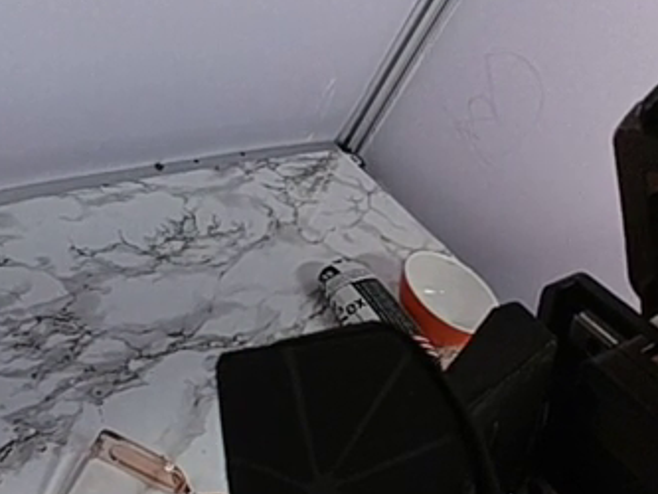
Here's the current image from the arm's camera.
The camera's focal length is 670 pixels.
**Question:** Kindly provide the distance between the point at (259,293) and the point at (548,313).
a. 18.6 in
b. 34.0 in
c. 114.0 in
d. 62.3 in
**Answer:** a

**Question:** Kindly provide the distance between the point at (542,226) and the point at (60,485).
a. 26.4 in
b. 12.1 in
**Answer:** a

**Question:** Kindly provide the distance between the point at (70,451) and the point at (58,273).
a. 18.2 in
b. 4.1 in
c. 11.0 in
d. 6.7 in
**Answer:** d

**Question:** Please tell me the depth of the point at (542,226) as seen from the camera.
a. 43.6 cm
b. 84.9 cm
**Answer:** b

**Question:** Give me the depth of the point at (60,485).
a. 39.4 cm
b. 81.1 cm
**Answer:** a

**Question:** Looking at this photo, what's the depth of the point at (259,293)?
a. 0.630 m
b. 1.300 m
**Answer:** a

